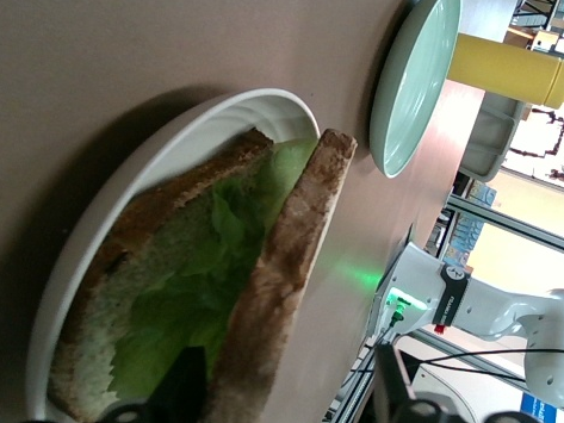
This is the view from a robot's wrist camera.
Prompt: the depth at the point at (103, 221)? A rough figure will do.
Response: roughly 15 cm

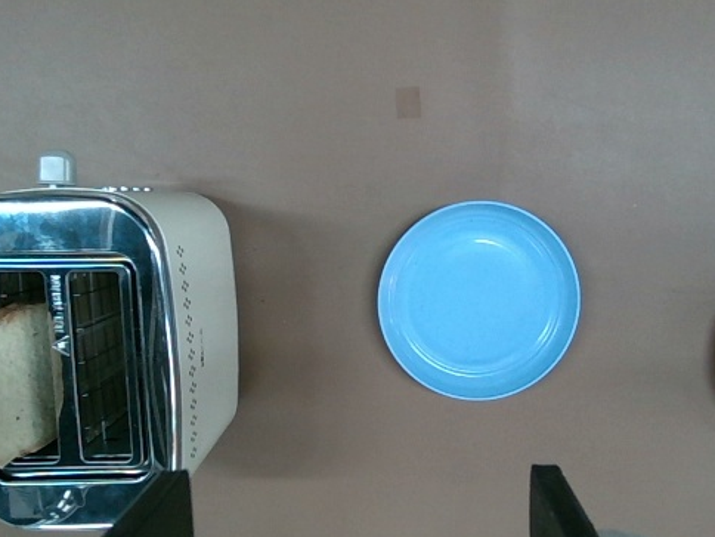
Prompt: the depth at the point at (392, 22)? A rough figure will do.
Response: roughly 54 cm

